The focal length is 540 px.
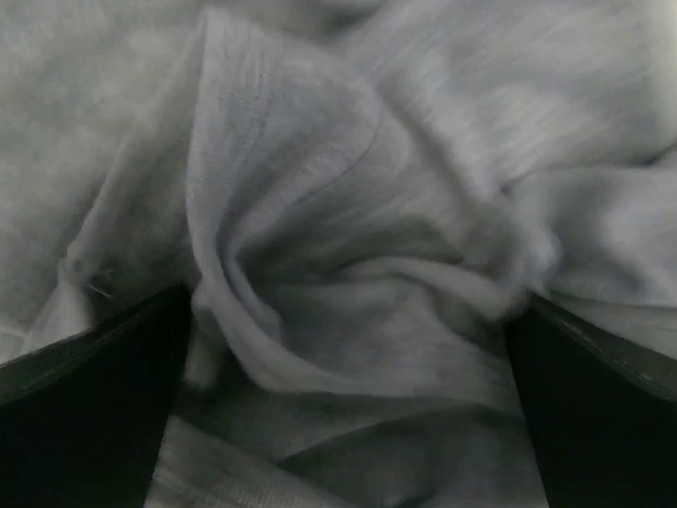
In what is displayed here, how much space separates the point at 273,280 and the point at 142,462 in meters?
0.048

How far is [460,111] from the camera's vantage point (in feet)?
0.418

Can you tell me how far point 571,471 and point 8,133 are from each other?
14.0cm

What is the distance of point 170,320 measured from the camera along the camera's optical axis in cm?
12.8

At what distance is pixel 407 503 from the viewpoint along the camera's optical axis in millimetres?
129

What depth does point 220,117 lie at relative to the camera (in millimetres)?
102

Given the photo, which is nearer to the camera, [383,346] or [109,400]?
[109,400]

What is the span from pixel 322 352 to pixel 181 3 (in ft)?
0.286

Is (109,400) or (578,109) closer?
(109,400)

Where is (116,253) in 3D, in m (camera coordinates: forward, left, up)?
(0.127, 0.052, 0.000)

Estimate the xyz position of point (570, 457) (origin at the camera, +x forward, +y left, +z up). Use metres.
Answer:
(0.105, -0.046, -0.040)

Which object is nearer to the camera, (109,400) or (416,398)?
(109,400)

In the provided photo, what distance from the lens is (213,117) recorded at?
101 millimetres

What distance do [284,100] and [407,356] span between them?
63 mm

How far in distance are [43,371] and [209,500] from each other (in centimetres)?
5.3

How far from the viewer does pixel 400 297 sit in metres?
0.129

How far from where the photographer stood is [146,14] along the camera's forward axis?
0.406 ft

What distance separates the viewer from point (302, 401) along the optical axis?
0.132 metres

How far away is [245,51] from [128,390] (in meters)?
0.071

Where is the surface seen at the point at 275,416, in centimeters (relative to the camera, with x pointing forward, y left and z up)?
(13.2, 1.5, -3.9)

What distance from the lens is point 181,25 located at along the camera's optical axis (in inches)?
4.90
